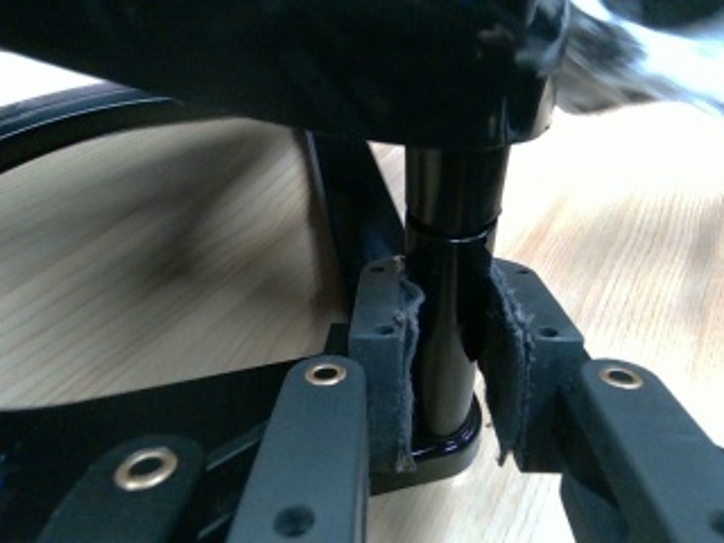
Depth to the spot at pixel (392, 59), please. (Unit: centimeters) I'd say 6cm.
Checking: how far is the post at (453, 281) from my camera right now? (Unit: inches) Somewhere near 3in.
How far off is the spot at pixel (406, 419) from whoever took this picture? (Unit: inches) Around 3in.
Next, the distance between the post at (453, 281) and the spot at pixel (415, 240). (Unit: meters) Around 0.01m.
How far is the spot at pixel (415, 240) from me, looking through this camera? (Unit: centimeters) Roughly 9cm.
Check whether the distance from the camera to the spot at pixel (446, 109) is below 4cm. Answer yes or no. no
